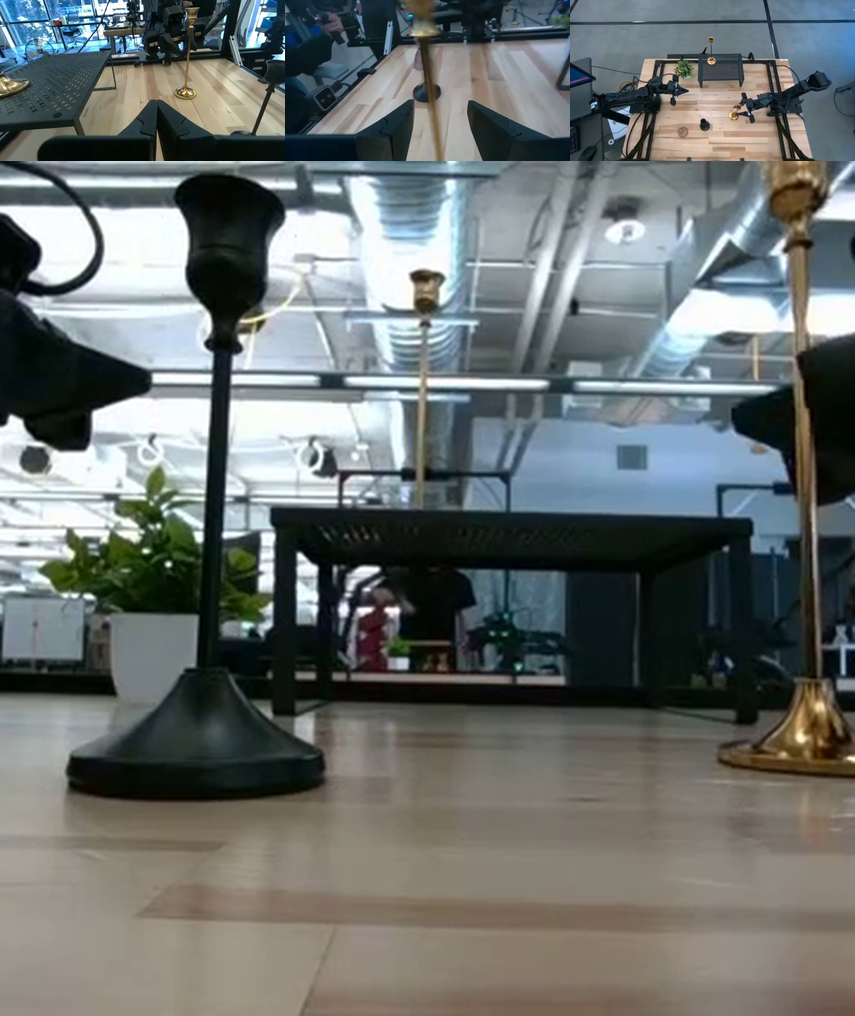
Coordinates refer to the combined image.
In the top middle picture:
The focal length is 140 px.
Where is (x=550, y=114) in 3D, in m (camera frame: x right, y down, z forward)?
(0.217, 0.058, 0.254)

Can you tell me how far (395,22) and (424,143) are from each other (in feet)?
1.797

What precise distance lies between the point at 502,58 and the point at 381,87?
37.3cm

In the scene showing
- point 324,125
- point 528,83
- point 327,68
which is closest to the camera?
point 324,125

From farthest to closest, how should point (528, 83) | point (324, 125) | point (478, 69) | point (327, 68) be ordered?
point (327, 68)
point (478, 69)
point (528, 83)
point (324, 125)

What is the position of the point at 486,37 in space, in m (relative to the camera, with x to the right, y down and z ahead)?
(0.231, -0.171, 0.566)

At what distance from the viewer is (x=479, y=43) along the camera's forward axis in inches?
22.56

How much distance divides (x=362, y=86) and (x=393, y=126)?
0.376 m

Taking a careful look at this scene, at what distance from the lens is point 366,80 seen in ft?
1.407

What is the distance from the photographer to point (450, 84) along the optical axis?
363mm

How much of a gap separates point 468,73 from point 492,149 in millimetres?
343

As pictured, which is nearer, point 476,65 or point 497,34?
point 476,65

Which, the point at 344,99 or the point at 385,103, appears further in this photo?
the point at 344,99

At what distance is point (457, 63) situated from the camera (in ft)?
1.499

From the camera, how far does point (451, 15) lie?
0.874 m

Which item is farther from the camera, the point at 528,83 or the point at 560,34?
the point at 560,34

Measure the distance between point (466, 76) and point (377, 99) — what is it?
236 millimetres

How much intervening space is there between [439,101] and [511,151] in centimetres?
25.7

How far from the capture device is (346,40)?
731 millimetres

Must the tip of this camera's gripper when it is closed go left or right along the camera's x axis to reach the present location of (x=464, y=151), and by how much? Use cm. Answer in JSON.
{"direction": "right", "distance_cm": 4.4}

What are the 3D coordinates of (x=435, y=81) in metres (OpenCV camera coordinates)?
(0.019, 0.001, 0.382)

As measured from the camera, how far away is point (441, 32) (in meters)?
0.625

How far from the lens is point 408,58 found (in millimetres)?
533

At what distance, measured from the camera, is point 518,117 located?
0.837ft

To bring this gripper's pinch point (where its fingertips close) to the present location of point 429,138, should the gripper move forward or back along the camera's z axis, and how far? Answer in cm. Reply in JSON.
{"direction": "forward", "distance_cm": 13.1}

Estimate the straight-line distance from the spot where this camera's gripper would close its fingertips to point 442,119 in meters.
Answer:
0.172

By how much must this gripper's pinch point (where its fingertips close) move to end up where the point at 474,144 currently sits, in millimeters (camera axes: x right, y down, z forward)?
(61, 80, 113)
